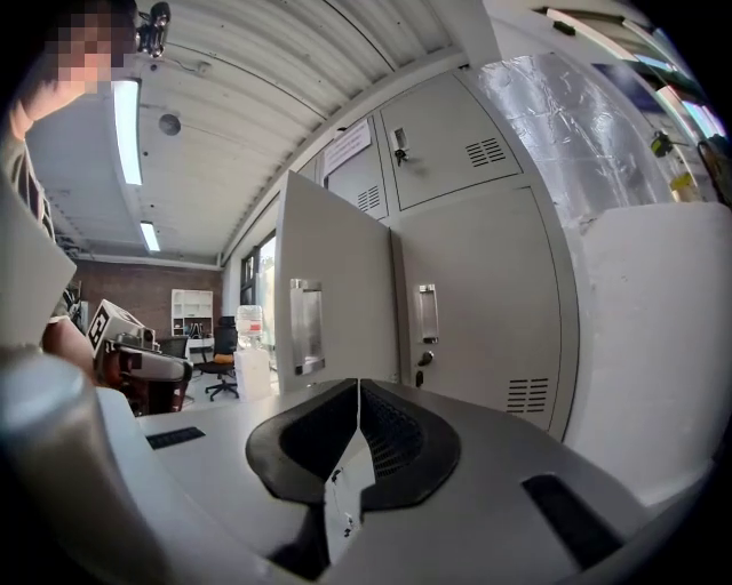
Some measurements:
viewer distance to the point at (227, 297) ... 3.203 metres
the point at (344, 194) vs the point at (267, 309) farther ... the point at (267, 309)
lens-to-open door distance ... 0.227 metres
